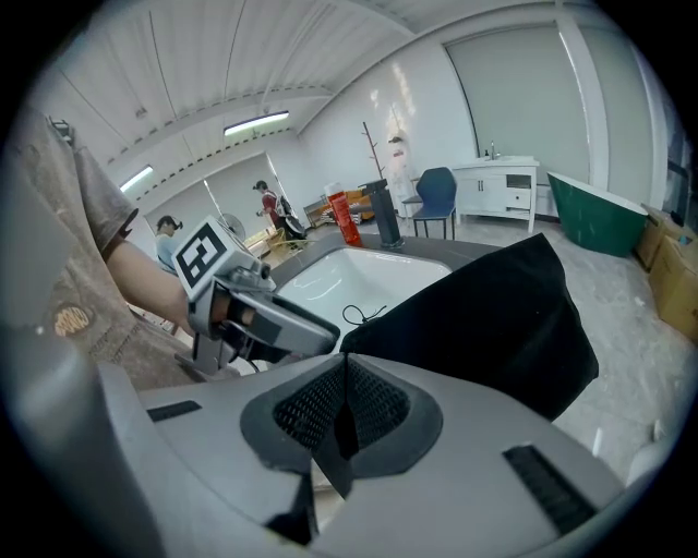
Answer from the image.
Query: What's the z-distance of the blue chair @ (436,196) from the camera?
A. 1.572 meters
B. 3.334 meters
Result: A
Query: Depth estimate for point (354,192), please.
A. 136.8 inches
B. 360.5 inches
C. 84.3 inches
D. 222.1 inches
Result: A
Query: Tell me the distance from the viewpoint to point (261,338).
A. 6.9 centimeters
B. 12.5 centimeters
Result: B
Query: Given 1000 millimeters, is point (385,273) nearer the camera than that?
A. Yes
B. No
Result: A
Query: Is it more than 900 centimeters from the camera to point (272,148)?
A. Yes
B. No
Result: B
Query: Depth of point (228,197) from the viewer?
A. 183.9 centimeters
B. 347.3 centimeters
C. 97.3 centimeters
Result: B
